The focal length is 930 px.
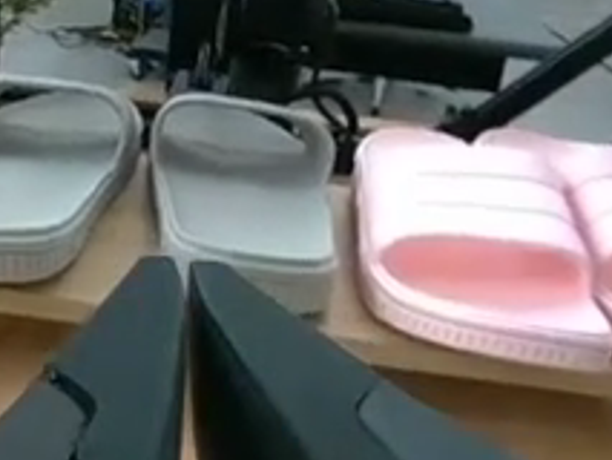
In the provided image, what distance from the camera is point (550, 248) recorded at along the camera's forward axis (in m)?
0.428

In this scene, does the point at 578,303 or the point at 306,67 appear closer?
the point at 578,303

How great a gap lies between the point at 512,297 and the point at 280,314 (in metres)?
0.355

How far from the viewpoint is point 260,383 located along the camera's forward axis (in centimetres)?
7.7

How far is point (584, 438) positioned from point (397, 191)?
131 mm

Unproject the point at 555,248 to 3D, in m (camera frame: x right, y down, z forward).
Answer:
(0.102, 0.007, 0.429)

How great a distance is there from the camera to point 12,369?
367 millimetres

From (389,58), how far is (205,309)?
27.38 inches

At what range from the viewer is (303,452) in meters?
0.067

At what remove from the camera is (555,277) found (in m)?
0.434

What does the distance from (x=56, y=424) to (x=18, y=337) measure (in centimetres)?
33.7

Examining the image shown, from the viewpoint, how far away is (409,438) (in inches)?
2.73

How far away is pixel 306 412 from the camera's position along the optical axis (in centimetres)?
7.2

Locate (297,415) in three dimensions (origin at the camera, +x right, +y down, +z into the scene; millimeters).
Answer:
(-1, 13, 71)

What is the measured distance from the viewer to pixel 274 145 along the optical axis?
0.499 m

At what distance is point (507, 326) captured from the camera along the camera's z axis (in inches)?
16.29

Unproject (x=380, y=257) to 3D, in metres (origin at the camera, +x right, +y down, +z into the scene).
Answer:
(0.031, 0.011, 0.432)

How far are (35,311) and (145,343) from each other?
312 millimetres

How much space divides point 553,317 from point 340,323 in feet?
0.283
